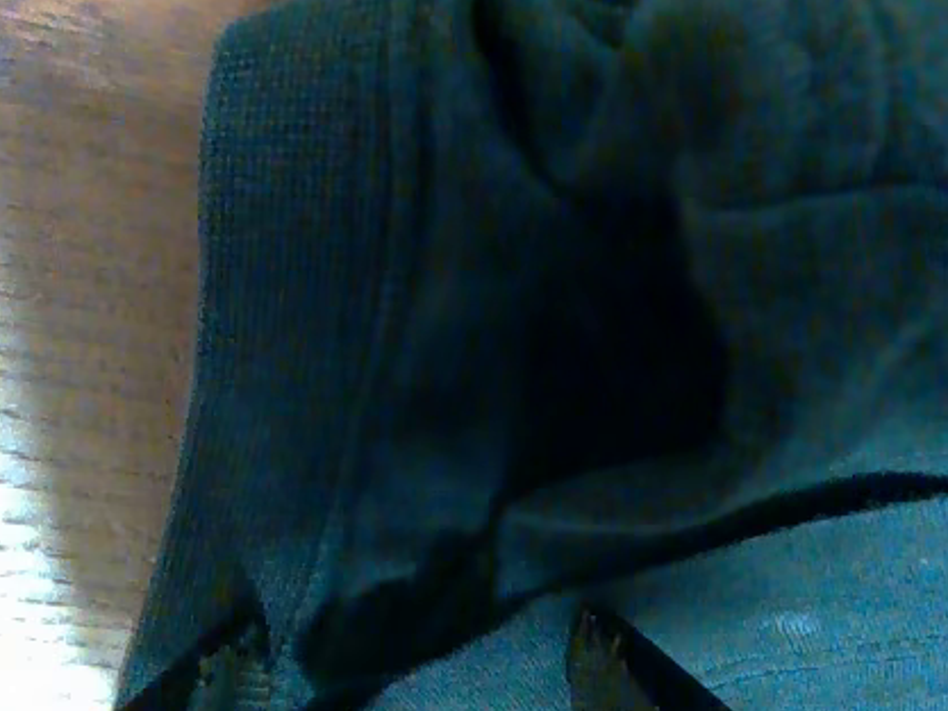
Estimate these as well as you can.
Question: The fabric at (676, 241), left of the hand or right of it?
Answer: right

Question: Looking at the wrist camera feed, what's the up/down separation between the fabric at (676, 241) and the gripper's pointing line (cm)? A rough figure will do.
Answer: up 5 cm

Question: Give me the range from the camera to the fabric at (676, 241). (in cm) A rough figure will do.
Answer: 8 cm

